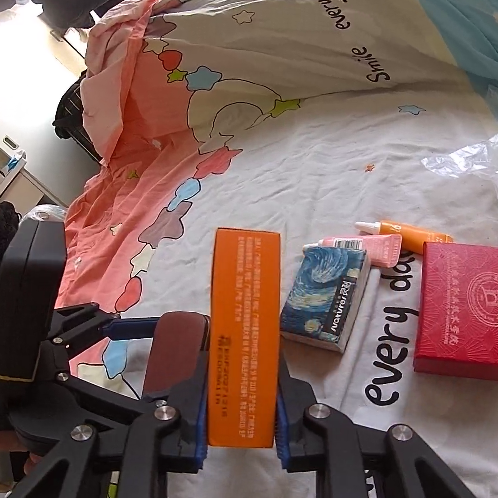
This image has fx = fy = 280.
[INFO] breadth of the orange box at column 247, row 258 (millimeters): 22
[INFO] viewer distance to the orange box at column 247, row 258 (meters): 0.091
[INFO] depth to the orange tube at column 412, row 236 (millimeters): 157
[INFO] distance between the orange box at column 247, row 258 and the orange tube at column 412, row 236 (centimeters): 13.4
